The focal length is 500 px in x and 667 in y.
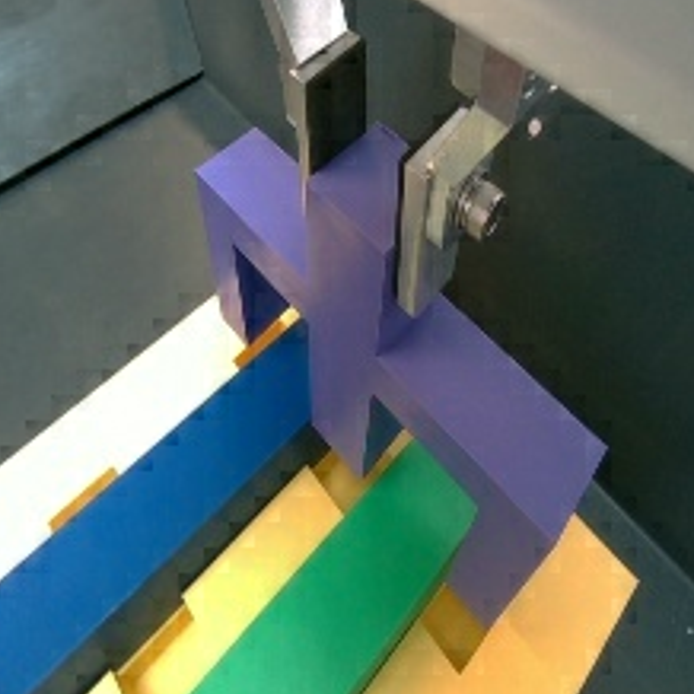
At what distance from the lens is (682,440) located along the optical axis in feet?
0.840

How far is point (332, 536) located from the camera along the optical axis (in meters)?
0.196

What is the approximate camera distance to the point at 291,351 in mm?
237

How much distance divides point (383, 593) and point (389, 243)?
0.105 m

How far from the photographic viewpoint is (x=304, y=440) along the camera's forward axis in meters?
0.229

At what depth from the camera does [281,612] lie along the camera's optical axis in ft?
0.599

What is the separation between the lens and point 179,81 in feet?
1.532

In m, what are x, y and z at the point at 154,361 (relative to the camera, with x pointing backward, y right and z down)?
(-0.267, -0.104, 0.006)

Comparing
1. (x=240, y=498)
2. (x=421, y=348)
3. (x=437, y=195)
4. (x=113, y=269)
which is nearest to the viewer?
(x=437, y=195)

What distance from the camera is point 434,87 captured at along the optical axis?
0.297 metres

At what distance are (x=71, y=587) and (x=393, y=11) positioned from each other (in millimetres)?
283

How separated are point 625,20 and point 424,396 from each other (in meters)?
0.100

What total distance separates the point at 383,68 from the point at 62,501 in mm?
263

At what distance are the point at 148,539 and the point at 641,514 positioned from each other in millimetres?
262

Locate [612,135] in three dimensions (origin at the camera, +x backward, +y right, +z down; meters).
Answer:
(-0.240, 0.130, -0.078)

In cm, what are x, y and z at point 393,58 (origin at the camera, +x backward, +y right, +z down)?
(-31.4, 2.9, -13.7)

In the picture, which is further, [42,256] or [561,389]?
[42,256]

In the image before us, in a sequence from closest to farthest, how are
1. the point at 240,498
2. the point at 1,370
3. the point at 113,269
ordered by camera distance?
the point at 240,498
the point at 1,370
the point at 113,269

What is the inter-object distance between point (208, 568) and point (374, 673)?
0.261 ft

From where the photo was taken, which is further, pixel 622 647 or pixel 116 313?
pixel 116 313

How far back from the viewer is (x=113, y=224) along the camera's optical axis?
38.9cm

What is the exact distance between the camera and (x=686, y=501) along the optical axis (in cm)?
26.3

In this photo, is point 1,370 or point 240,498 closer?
point 240,498
